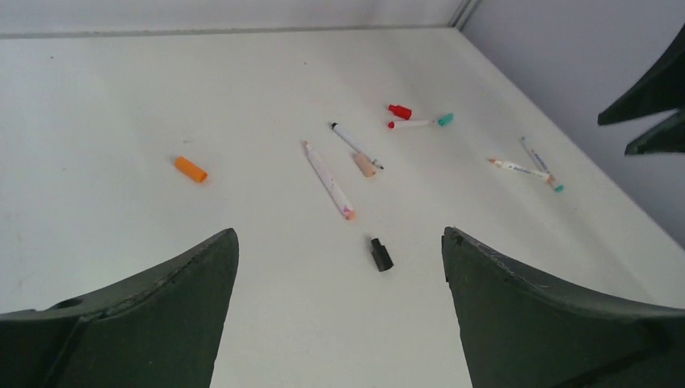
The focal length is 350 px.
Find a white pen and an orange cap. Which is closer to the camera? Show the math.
White pen: at (336, 193), depth ~ 37.9 cm
Orange cap: at (184, 165), depth ~ 33.5 cm
Compare the depths: 33.5 < 37.9
Answer: orange cap
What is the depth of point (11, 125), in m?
0.305
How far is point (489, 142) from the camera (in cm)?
55.6
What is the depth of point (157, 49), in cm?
42.0
